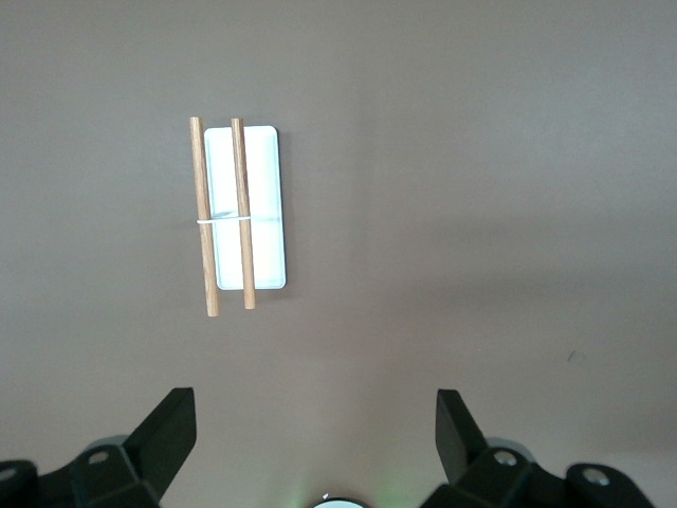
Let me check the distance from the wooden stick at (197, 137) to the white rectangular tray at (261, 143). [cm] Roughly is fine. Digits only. 14
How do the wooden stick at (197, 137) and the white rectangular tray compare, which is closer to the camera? wooden stick
